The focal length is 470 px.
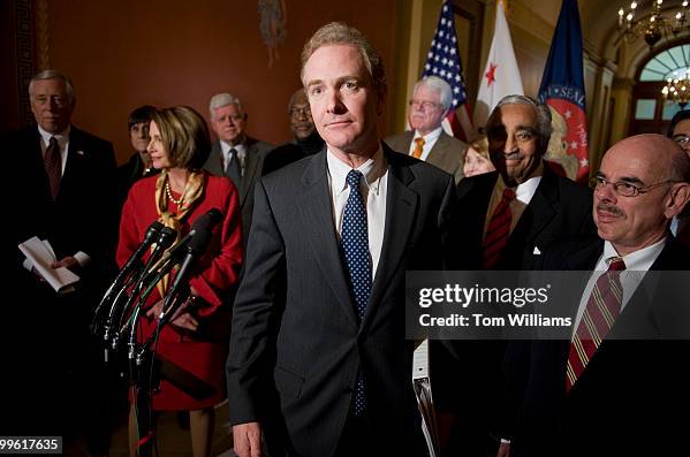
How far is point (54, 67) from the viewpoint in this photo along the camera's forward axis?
308 centimetres

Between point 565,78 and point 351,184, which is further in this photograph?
point 565,78

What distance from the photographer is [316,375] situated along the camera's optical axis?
4.43ft

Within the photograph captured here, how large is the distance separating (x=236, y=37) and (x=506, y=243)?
356 centimetres

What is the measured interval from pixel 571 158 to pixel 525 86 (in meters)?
3.97

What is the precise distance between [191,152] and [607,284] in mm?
1682

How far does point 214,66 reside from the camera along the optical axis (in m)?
4.25

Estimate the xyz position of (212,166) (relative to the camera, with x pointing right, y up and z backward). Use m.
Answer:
(-1.06, 0.50, -3.72)

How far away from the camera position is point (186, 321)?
2.04 m

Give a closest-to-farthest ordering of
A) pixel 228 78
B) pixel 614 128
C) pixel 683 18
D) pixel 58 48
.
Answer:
1. pixel 58 48
2. pixel 228 78
3. pixel 683 18
4. pixel 614 128

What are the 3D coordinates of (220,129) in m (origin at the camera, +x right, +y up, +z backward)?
(-0.98, 0.78, -3.66)

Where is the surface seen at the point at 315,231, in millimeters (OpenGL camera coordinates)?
(-84, -10, -1312)

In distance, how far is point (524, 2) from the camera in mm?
7497

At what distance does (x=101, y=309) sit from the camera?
4.29 ft

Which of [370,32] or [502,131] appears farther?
[370,32]

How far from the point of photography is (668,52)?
13.4 meters

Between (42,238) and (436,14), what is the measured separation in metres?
4.84

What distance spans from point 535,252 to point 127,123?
10.2ft

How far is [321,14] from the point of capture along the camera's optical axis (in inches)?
204

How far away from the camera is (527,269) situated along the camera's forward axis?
1.79 m

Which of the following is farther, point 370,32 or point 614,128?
point 614,128

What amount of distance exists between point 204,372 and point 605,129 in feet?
46.5

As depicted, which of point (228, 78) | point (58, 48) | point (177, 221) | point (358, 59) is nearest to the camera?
point (358, 59)
